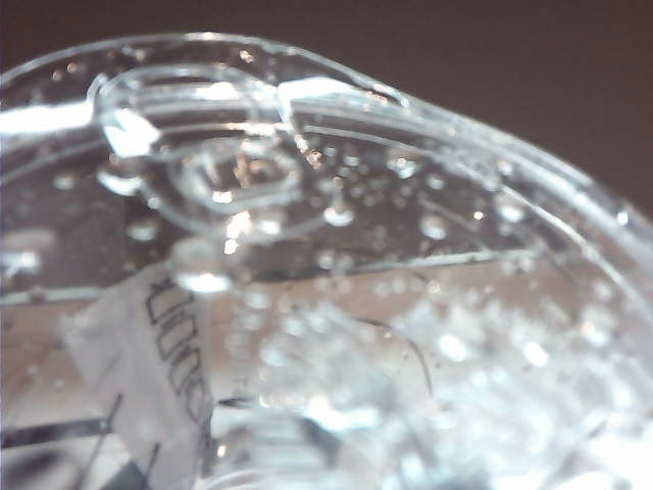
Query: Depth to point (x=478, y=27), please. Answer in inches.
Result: ~13.2 inches
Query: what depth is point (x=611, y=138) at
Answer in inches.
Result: ~16.5 inches
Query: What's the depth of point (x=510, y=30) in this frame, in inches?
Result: ~13.5 inches
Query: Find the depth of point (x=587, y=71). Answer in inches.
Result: ~14.9 inches
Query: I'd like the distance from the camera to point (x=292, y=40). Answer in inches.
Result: ~12.3 inches
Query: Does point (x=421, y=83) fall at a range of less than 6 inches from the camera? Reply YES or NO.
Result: NO
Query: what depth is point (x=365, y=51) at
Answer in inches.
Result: ~12.9 inches
